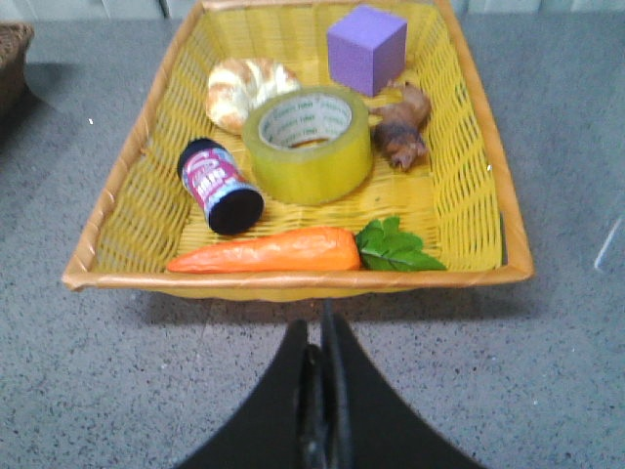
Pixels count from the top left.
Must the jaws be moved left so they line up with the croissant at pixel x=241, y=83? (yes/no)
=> Yes.
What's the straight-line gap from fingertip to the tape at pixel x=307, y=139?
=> 372 millimetres.
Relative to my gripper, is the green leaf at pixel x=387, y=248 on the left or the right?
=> Right.
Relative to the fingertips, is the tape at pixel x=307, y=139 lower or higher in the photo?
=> Higher.
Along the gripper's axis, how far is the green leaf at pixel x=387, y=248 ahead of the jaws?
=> 207 millimetres.
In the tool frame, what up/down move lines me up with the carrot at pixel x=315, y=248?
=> Down: 63 millimetres.
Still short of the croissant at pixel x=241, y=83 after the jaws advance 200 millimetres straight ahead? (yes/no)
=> Yes.
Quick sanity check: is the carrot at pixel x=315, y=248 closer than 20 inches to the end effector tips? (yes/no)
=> Yes.
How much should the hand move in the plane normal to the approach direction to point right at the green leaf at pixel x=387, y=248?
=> Right: 49 millimetres and down: 62 millimetres.
